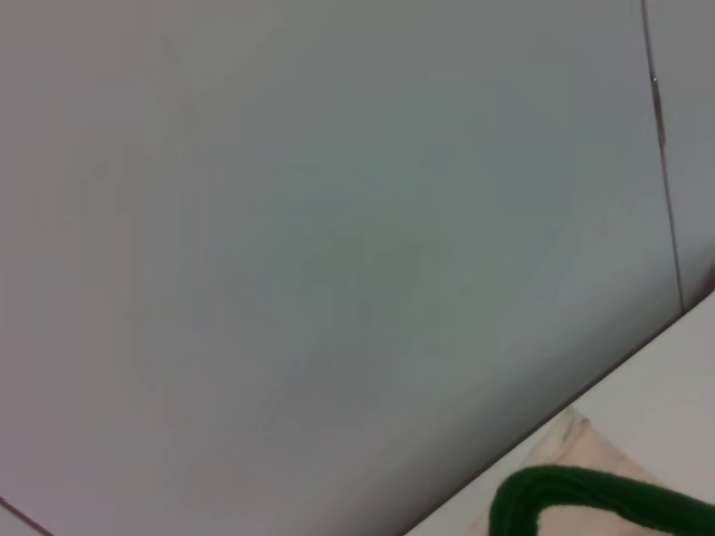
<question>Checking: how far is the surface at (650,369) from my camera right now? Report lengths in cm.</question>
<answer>Approx. 43.0 centimetres.</answer>
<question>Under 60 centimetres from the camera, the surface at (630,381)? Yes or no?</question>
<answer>Yes.</answer>
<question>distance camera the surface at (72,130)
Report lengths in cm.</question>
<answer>Approx. 26.6 centimetres.</answer>
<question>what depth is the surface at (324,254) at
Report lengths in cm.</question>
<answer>Approx. 34.1 centimetres.</answer>
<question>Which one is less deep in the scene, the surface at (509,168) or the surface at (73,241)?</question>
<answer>The surface at (73,241).</answer>
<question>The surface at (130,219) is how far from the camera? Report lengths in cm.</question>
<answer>Approx. 29.2 centimetres.</answer>
